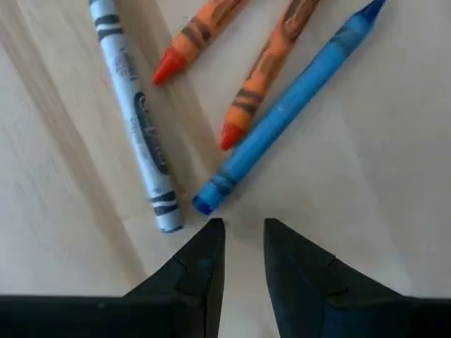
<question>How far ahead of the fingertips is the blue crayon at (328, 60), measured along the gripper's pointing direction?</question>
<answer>1.3 centimetres</answer>
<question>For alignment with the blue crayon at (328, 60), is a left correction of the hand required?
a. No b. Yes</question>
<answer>a.</answer>
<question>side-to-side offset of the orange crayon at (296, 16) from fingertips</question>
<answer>right by 1.5 centimetres</answer>
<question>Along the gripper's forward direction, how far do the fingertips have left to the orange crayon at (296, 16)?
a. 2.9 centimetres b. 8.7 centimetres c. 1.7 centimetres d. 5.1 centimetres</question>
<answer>c.</answer>
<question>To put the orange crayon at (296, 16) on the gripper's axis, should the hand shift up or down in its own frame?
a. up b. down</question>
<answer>a.</answer>
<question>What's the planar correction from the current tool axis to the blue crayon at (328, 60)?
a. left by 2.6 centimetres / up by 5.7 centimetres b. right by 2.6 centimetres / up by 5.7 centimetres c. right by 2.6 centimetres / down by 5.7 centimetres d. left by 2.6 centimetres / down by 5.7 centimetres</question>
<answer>b.</answer>
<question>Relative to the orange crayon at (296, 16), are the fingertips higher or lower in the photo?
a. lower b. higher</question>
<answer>a.</answer>
